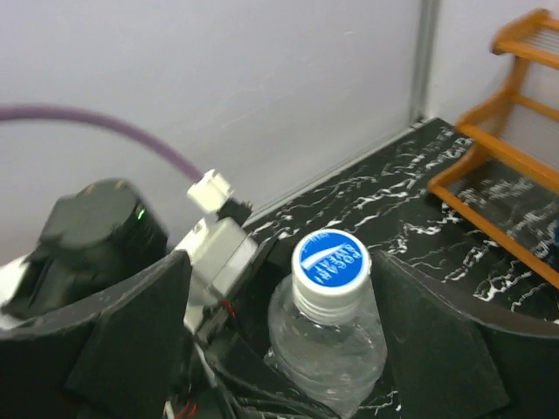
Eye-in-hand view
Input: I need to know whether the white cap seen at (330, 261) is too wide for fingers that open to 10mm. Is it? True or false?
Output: true
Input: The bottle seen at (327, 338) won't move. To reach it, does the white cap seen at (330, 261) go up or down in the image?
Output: down
